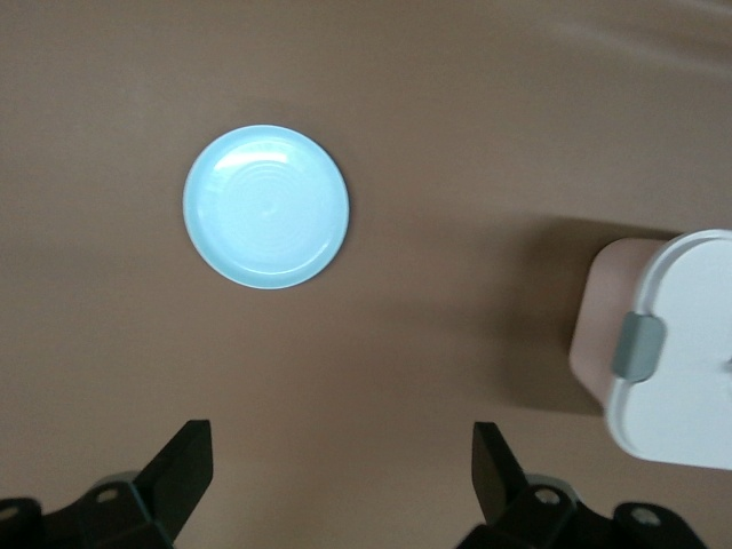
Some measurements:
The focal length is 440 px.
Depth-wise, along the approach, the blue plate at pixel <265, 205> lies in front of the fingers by 36cm.
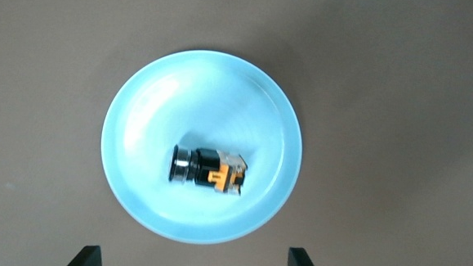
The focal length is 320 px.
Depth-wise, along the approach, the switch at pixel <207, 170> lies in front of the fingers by 11cm.
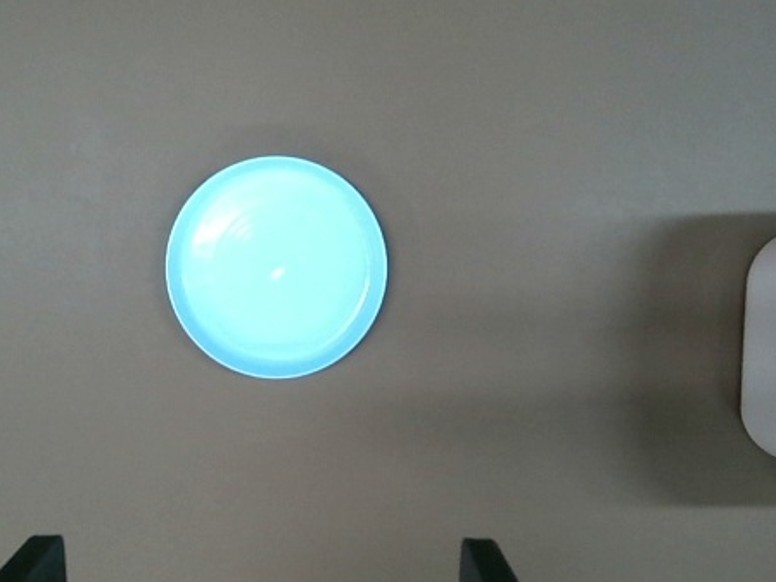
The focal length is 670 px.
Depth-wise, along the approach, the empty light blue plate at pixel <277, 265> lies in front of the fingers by 41cm.
